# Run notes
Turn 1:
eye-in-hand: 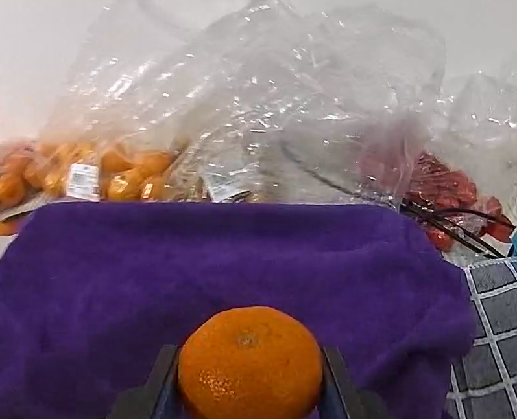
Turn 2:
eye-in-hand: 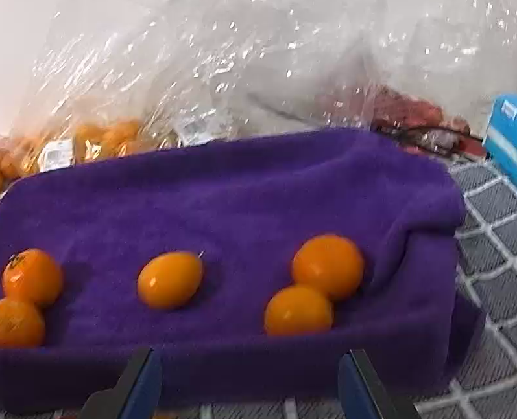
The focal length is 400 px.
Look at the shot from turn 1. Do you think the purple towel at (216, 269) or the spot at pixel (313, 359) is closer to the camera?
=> The spot at pixel (313, 359)
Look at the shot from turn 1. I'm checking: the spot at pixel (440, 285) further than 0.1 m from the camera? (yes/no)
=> Yes
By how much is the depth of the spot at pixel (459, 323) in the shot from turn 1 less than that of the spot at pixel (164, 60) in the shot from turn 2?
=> 0.172 m
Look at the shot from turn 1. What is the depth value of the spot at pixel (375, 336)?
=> Around 0.242 m
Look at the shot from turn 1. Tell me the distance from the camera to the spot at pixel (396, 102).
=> Around 0.274 m
